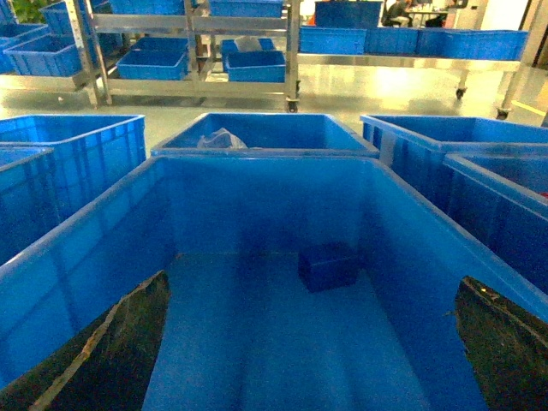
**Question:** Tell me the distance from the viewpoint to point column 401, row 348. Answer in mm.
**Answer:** Estimated at 365 mm.

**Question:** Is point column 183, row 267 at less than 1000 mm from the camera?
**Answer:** yes

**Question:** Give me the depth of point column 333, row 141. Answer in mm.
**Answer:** The depth is 807 mm.

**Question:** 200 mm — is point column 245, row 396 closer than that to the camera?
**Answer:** no

